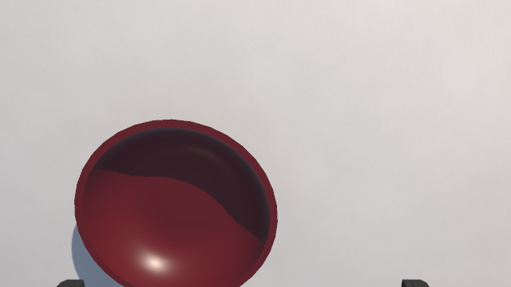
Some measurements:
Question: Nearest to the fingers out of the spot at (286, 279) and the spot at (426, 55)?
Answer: The spot at (286, 279)

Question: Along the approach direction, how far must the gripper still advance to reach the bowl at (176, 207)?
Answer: 42 mm

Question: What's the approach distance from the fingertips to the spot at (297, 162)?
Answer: 49 mm

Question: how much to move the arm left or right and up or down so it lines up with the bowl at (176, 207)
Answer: 33 mm to the left / 4 mm up

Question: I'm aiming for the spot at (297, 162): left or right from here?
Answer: Right

